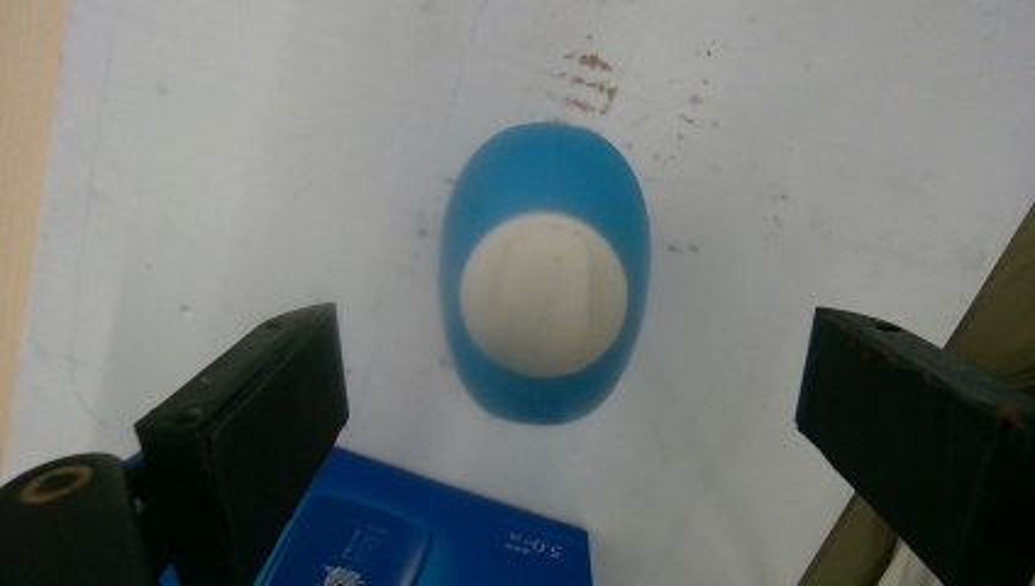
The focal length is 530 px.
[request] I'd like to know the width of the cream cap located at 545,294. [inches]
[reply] ~1.3 inches
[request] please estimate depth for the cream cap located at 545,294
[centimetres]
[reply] ~10.0 centimetres
